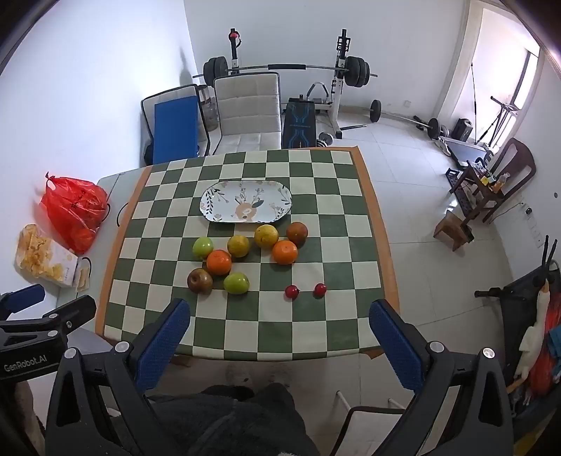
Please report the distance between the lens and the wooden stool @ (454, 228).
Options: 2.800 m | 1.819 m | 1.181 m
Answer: 1.181 m
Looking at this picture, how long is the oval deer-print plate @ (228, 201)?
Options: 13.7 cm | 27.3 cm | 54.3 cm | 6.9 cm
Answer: 27.3 cm
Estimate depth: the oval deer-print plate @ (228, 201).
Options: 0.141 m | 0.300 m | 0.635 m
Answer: 0.635 m
